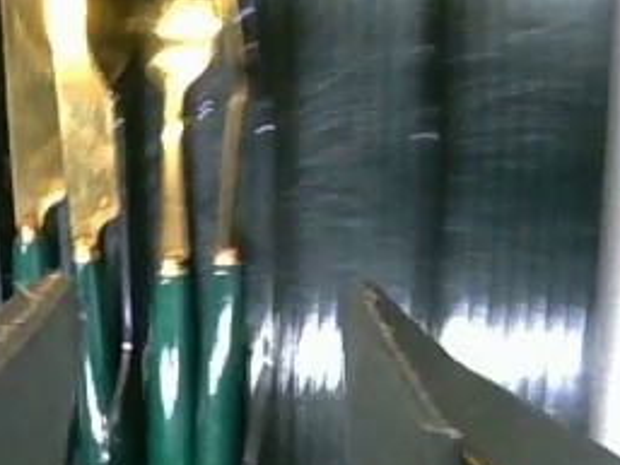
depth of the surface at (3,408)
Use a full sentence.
By my estimate, the surface at (3,408) is 10.4 centimetres from the camera.
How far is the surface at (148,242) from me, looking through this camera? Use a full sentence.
The surface at (148,242) lies at roughly 28.0 centimetres from the camera.
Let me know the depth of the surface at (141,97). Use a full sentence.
The camera is separated from the surface at (141,97) by 26.8 centimetres.
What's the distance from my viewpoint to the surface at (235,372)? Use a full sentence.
From the lens, the surface at (235,372) is about 27.9 centimetres away.
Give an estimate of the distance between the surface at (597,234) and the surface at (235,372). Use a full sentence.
The straight-line distance between the surface at (597,234) and the surface at (235,372) is 10.8 centimetres.
